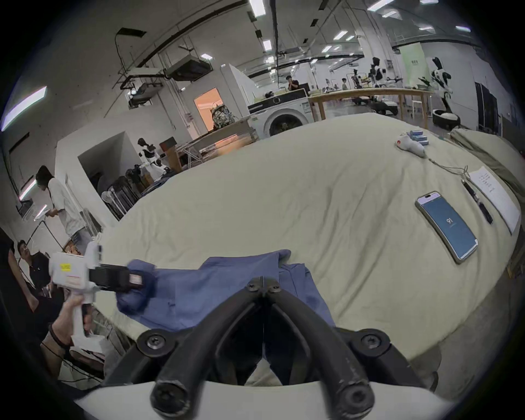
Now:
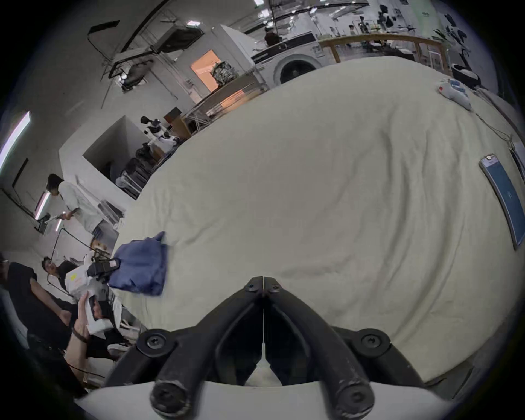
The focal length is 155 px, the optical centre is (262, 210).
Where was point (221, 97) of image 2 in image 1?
[215, 138]
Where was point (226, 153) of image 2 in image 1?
[211, 194]
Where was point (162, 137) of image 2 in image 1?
[154, 163]
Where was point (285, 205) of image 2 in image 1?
[247, 239]
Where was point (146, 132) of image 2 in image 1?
[140, 154]
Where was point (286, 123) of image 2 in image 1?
[261, 176]
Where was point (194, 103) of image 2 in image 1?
[190, 138]
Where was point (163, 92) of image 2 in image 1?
[164, 119]
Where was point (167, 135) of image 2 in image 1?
[159, 163]
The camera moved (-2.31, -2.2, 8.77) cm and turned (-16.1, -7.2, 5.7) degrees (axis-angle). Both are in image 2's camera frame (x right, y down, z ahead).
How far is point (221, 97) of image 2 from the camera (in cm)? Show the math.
Match in image 1: (215, 138)
Lens distortion: too large to triangulate
Estimated depth ~ 129.5 cm
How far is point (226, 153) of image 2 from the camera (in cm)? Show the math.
Match in image 1: (211, 194)
Lens distortion: small
Without the rotation = (211, 194) rotated by (16.1, 7.2, -5.7) degrees = (226, 153)
Shift in x = 226 - 226 = 0 px, too small to triangulate
Estimated depth ~ 44.3 cm
